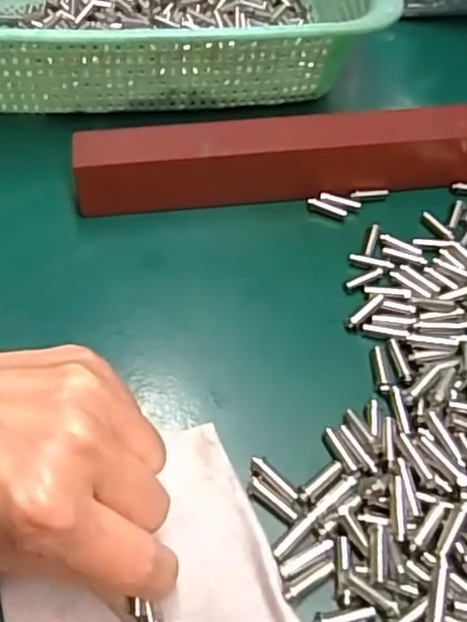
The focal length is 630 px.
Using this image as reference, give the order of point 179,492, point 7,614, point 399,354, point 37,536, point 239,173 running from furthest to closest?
1. point 239,173
2. point 399,354
3. point 179,492
4. point 7,614
5. point 37,536

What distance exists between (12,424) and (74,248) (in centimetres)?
14.8

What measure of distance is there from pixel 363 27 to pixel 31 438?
0.263 meters

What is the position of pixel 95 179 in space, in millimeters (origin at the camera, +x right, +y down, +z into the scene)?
(-68, -66, 301)

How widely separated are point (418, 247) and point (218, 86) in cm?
14.4

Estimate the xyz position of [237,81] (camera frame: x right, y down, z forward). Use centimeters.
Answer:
(0.2, -13.4, 34.8)

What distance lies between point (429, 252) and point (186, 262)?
0.122 meters

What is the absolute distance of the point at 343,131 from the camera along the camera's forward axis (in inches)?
12.40

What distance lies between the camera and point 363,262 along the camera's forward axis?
0.313 metres

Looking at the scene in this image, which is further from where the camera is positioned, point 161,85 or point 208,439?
point 161,85

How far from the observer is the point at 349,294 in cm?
30.5

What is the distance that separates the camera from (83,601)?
0.744 feet

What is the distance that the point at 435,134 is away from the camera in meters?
0.317

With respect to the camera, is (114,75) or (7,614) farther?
(114,75)

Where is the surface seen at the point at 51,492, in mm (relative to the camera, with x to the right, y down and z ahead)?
(-49, 47, 174)

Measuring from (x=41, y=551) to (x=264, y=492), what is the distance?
0.094 metres

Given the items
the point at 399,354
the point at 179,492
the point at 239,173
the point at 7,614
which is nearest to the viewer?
the point at 7,614

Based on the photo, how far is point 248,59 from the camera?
332 mm

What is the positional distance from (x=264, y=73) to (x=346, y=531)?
0.238 metres

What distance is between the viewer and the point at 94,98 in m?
0.345

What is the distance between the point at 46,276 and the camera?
12.04 inches

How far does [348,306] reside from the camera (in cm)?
30.1
